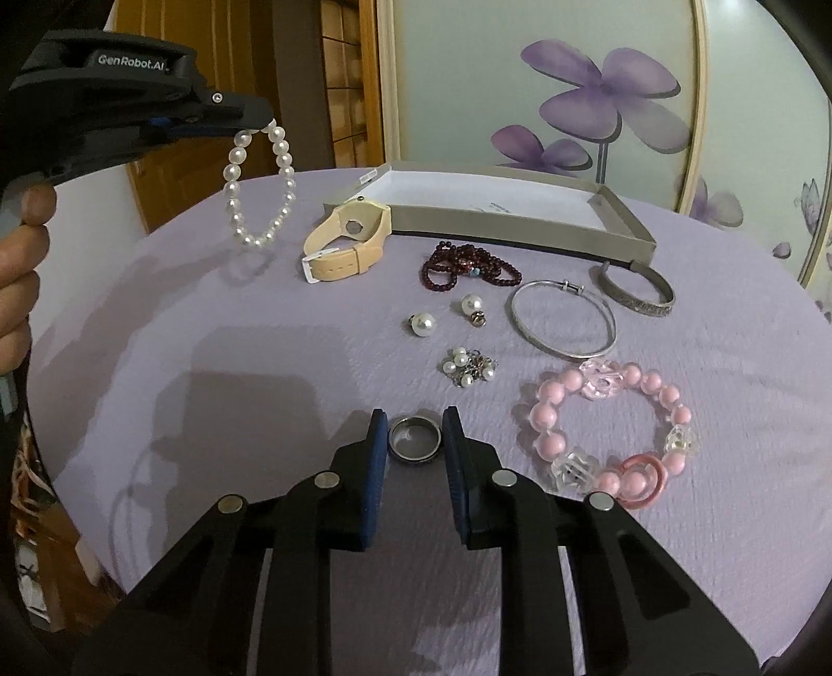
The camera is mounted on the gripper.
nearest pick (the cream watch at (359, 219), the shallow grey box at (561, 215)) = cream watch
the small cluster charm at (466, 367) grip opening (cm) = 2.1
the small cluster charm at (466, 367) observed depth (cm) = 15.0
